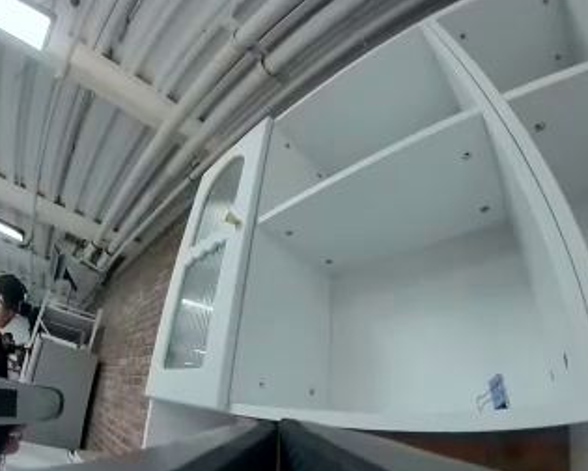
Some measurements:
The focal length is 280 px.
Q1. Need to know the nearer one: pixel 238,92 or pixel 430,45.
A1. pixel 430,45

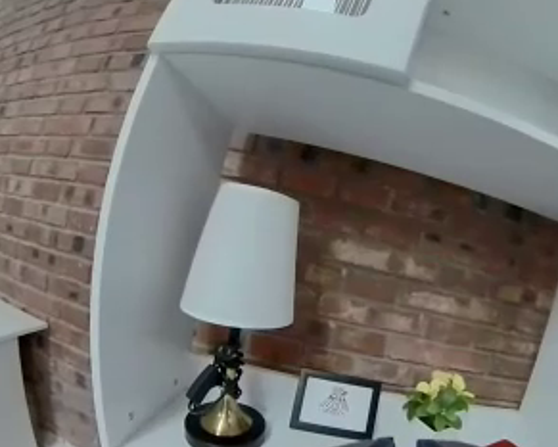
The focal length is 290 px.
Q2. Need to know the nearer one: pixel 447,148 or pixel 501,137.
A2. pixel 501,137

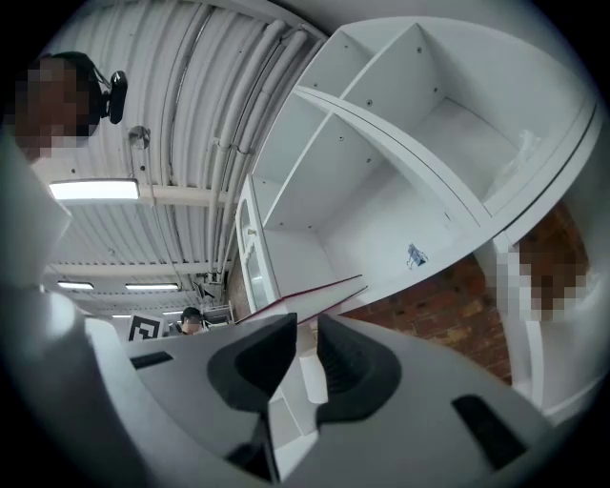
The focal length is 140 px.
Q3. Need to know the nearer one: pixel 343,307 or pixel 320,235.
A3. pixel 343,307

